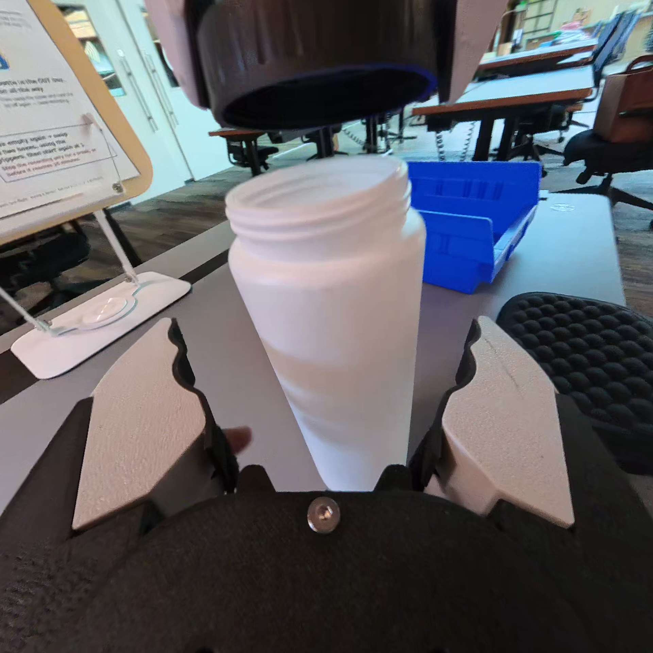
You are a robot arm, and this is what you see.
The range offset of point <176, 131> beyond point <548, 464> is 410.1 cm.
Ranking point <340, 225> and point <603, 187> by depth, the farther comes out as point <603, 187>.
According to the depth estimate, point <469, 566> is 4.3 cm from the camera.
